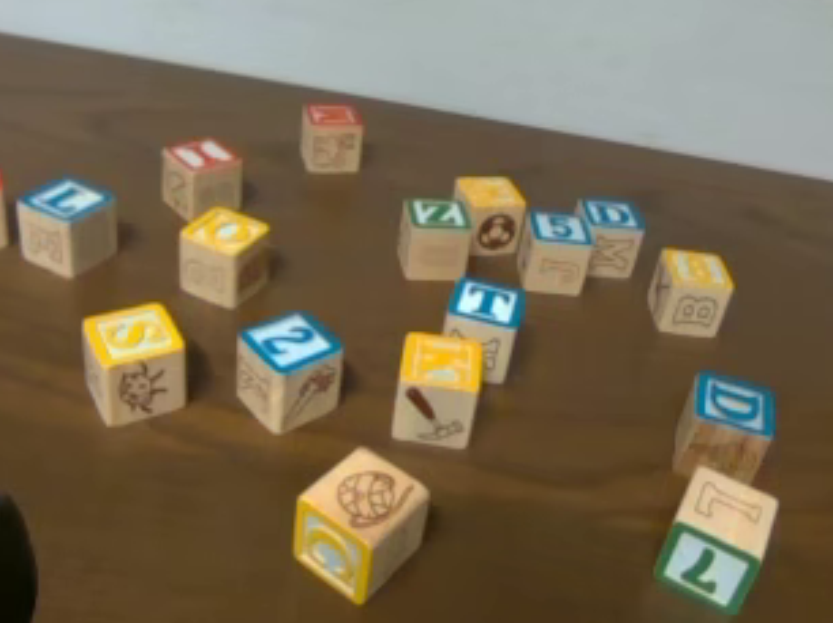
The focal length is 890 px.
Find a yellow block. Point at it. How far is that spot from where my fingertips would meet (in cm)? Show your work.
Where the fingertips would meet: pixel (466, 576), depth ≈ 9.5 cm
Yellow block: pixel (134, 335), depth ≈ 32.1 cm
Forward = object depth − fingertip depth = 32.1 − 9.5 = 22.6 cm
Right of the fingertips ≈ -12.1 cm
Down from the fingertips ≈ -0.4 cm
Total distance = √(forward² + right² + down²) = √(22.6² + (-12.1)² + (-0.4)²) = 25.6 cm
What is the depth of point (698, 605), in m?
0.299
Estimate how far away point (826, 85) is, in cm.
59.4
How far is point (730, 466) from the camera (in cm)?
34.1
